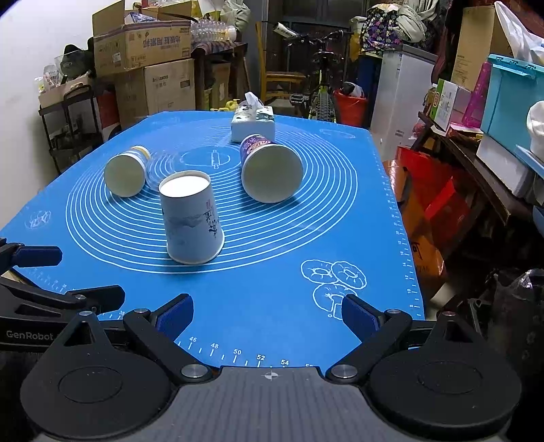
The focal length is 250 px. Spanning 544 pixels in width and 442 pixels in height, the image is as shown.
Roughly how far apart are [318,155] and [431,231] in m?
0.576

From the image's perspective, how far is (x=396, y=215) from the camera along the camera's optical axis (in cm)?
33.8

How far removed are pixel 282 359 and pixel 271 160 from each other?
22.8 cm

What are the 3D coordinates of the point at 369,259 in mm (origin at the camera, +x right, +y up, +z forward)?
(111, -22, 271)

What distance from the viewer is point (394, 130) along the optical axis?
1.305m

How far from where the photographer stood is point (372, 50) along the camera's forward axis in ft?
4.780

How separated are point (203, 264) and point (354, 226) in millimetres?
190

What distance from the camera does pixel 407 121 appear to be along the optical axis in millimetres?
1219

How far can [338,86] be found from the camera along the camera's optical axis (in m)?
1.934

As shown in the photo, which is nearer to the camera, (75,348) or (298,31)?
(75,348)

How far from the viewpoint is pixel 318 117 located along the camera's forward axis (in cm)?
79.3

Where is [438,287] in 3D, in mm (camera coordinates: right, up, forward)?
(501, -141, 633)

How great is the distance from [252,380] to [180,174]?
229 mm

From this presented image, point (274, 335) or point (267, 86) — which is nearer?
point (274, 335)

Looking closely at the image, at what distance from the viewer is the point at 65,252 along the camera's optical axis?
0.254 metres

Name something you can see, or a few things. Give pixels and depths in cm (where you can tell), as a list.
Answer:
- tissue box [253,122]: 47.2 cm
- bicycle [320,88]
- purple cup [269,172]: 31.4 cm
- yellowish cup [126,172]: 32.2 cm

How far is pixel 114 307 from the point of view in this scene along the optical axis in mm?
150

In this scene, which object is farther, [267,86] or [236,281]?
[267,86]
